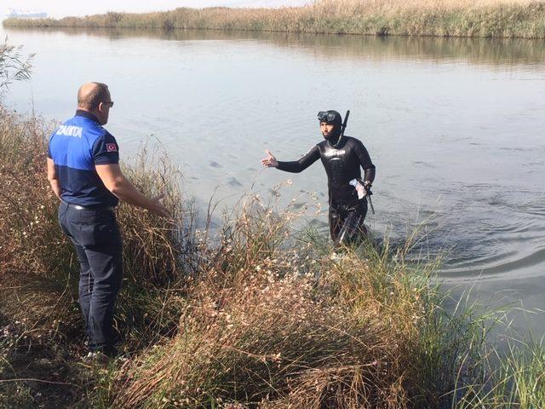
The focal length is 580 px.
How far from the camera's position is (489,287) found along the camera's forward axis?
6141mm

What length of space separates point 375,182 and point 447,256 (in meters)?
3.18

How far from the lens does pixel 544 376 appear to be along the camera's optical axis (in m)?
3.27

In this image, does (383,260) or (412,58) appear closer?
(383,260)

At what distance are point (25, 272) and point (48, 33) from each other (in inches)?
2072

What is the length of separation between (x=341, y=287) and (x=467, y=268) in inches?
114

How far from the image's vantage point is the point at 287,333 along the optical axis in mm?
3275

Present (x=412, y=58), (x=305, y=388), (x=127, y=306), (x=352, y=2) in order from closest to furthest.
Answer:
(x=305, y=388), (x=127, y=306), (x=412, y=58), (x=352, y=2)

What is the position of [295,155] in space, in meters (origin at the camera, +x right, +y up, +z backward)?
(0.44, 0.95, -11.30)

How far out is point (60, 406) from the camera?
330 centimetres

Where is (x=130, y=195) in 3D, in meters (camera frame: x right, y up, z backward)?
(-0.87, 0.05, -3.57)

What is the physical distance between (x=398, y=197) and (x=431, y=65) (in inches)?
599

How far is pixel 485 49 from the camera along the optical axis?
2734 centimetres

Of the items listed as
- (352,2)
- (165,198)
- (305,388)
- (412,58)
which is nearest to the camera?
(305,388)

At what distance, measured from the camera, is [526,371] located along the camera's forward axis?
3.47 m

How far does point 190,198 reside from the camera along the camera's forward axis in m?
8.75

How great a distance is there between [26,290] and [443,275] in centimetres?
418

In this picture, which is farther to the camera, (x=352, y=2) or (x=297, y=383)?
(x=352, y=2)

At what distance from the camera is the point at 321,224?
7.66m

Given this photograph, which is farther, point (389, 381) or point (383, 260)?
point (383, 260)

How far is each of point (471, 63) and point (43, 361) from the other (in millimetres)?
22442

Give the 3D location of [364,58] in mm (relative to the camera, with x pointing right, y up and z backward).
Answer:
(3966, 6327, -25156)

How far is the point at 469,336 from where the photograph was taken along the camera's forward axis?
391cm
